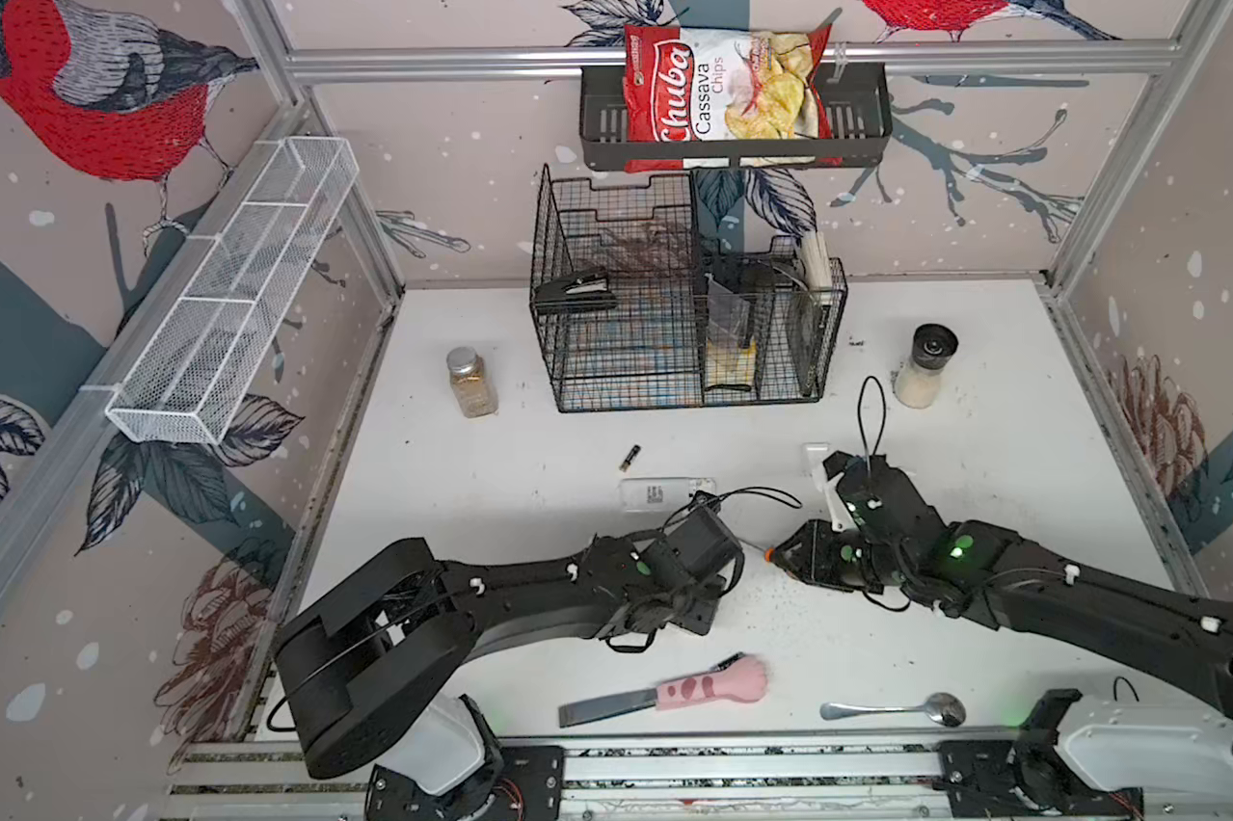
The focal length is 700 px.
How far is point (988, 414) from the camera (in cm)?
106.1
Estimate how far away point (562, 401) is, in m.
1.07
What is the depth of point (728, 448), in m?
1.01
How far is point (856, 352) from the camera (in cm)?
113.7
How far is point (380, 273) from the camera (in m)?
1.22
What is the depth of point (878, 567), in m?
0.69
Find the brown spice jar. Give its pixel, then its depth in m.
(469, 374), 0.992 m
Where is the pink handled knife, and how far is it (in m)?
(739, 677), 0.801 m
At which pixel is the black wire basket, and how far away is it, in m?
(619, 300), 0.895 m
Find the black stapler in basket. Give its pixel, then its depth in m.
(572, 294), 0.911 m
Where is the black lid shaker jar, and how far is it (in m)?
(920, 383), 1.037 m
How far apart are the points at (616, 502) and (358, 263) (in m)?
0.63
